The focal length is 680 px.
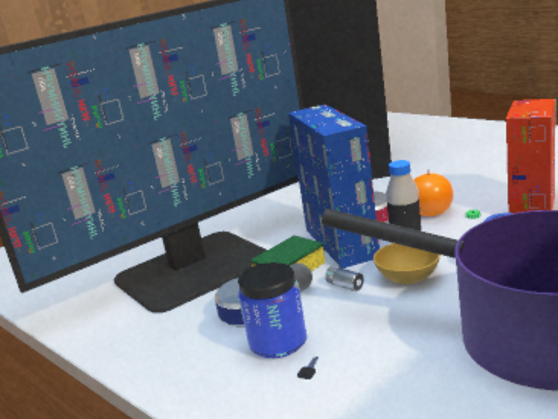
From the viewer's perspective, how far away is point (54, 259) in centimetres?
93.4

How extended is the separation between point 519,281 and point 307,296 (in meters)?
0.281

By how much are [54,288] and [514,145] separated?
75.8 cm

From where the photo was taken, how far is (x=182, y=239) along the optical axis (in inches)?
41.66

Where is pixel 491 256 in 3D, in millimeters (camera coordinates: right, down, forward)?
(261, 58, 830)

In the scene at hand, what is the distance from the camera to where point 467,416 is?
0.673 metres

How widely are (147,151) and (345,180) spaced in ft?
0.946

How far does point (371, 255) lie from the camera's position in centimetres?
101.1

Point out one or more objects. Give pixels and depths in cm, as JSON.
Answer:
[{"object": "jar", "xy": [272, 310], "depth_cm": 78.6}, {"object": "battery", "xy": [345, 278], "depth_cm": 93.3}, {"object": "bowl", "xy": [404, 261], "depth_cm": 97.6}]

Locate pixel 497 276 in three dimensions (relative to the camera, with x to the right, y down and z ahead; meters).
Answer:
(0.273, 0.084, 0.843)

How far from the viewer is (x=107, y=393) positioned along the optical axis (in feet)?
2.718

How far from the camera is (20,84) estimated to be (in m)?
0.858

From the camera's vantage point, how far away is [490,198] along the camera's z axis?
3.792 feet

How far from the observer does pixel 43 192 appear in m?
0.905

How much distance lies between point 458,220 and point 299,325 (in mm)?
408
